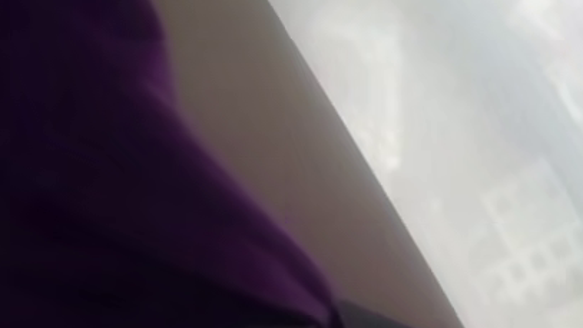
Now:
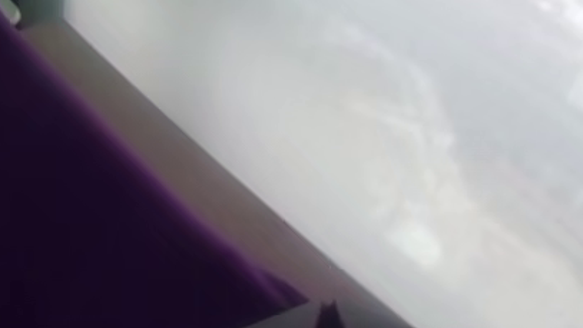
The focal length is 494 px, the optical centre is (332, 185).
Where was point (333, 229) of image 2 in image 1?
hidden
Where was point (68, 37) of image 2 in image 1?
out of view
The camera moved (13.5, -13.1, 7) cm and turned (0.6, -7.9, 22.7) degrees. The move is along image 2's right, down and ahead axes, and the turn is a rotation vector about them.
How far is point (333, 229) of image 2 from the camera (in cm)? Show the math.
Match in image 1: hidden, so can't triangulate
Estimated depth ≈ 83.3 cm
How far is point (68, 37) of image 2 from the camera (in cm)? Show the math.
Match in image 1: out of view, so can't triangulate
Estimated depth ≈ 73.7 cm
